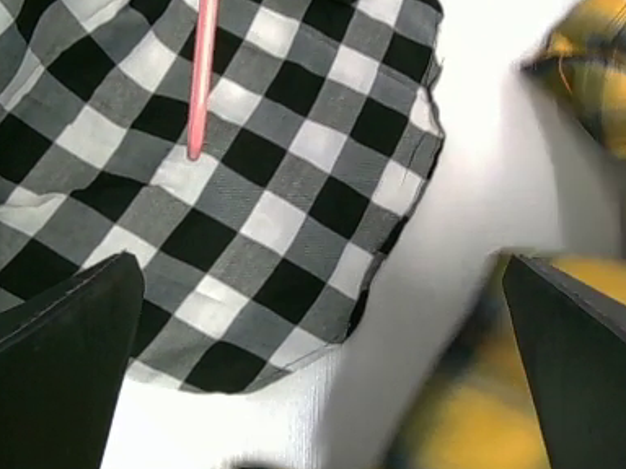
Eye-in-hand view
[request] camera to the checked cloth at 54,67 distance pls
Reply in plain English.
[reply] Along the camera's viewing axis, the checked cloth at 54,67 is 44.0 centimetres out.
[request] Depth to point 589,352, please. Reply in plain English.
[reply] In this image, the depth of point 589,352 is roughly 10.4 centimetres.
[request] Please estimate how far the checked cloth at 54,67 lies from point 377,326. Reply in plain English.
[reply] Between the checked cloth at 54,67 and point 377,326, the distance is 30.3 centimetres.
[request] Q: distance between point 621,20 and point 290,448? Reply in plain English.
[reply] Taking depth into account, point 621,20 and point 290,448 are 44.5 centimetres apart.
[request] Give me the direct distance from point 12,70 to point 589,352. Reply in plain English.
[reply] As the crow flies, point 12,70 to point 589,352 is 38.6 centimetres.
